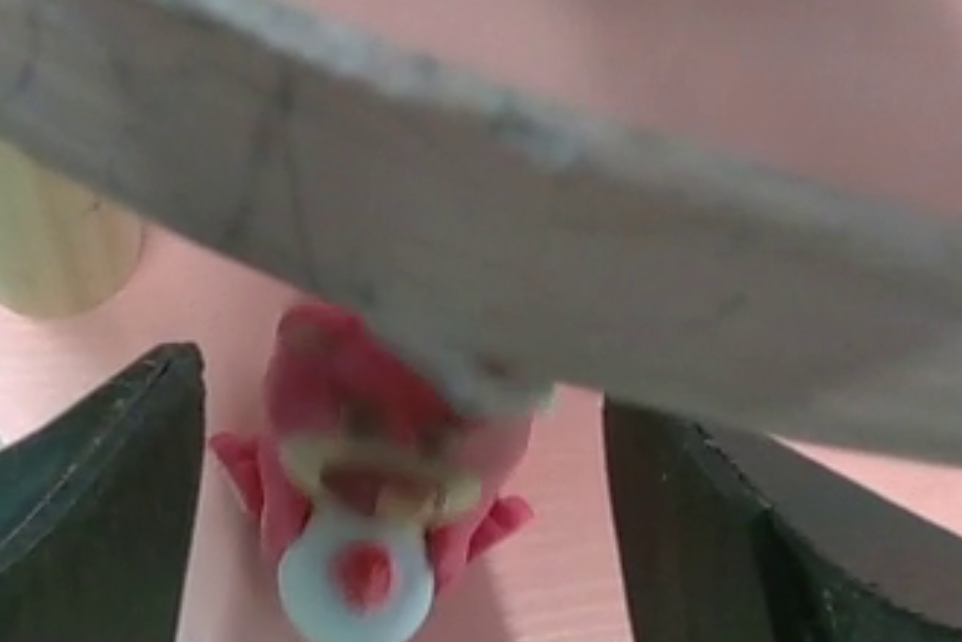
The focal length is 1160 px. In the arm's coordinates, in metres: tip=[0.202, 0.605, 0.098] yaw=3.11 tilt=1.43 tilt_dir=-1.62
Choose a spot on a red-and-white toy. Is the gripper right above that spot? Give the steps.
Red-and-white toy: pixel (365, 520)
Where the gripper would land: (399, 367)
Error right in the image ≈ -0.002 m
Error up in the image ≈ -0.015 m
Image right, in the arm's axes = (cos(yaw), sin(yaw)) = (cos(3.11), sin(3.11)) = (-1.000, 0.032)
Image up, in the arm's axes = (-sin(yaw), cos(yaw)) = (-0.032, -1.000)
Move = error right × image right + error up × image up = -0.002 × (-1.000, 0.032) + (-0.015) × (-0.032, -1.000) = (0.002, 0.015) m
Goal = tip + move = (0.202, 0.605) + (0.002, 0.015) = (0.204, 0.620) m
Length of the move = √(0.002² + 0.015²) = 0.015 m
Lined up (within 0.02 m)? 0.015 < 0.02, so yes
